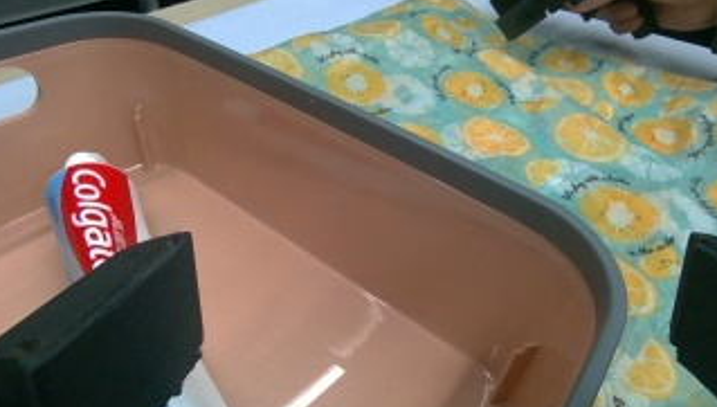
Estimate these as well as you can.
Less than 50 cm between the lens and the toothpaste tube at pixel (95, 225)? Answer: Yes
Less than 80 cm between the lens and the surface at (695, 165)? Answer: Yes
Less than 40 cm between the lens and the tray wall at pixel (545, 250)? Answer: Yes
